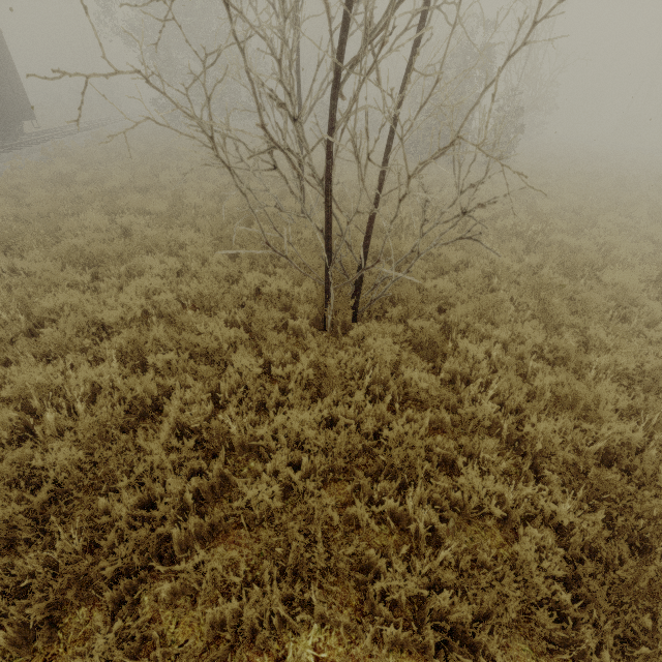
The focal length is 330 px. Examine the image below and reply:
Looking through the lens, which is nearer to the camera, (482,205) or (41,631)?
(41,631)

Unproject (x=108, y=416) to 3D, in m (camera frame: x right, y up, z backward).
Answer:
(-2.45, -0.94, -3.64)

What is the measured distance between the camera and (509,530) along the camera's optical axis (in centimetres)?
311

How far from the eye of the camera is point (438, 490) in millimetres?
3168

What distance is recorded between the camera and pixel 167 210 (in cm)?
1009

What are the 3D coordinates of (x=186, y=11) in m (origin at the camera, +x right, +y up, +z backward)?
(-9.95, 22.01, -22.83)

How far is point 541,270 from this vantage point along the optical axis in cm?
726

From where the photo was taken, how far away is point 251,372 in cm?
414

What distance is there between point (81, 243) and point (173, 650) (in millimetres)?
8028

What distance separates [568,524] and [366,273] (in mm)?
5556

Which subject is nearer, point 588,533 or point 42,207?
point 588,533

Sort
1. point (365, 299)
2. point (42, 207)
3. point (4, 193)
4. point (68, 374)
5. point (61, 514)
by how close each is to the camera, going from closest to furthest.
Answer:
point (61, 514), point (68, 374), point (365, 299), point (42, 207), point (4, 193)

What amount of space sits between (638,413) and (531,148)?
30.3m

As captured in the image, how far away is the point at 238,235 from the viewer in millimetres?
8250

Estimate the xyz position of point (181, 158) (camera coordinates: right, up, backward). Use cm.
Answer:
(-806, 929, -1786)

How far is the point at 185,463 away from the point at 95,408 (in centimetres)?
148

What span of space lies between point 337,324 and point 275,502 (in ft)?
10.3

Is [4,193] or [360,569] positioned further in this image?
[4,193]

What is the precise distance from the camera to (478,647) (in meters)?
2.31

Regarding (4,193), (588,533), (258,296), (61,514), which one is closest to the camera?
(588,533)

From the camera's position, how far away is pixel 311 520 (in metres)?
2.99

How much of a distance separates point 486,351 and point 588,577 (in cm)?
296
